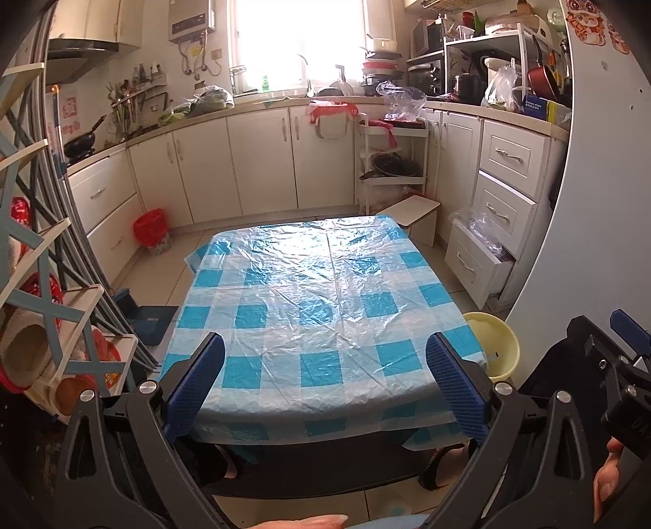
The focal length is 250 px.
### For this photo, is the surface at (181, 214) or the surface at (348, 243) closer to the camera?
the surface at (348, 243)

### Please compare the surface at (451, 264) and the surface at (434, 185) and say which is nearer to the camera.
the surface at (451, 264)

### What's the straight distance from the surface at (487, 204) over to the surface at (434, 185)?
18.2 in

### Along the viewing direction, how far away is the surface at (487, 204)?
32.1 in

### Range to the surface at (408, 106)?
40.8 in

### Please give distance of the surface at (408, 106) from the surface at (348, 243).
37.6 in

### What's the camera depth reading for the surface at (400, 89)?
38.7 in

